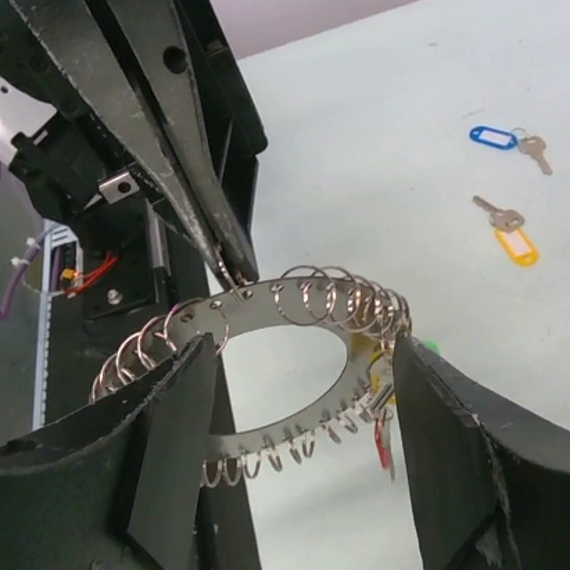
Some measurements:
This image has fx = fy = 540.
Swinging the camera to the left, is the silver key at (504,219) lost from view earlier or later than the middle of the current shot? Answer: earlier
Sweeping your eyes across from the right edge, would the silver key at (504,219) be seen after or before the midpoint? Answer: before
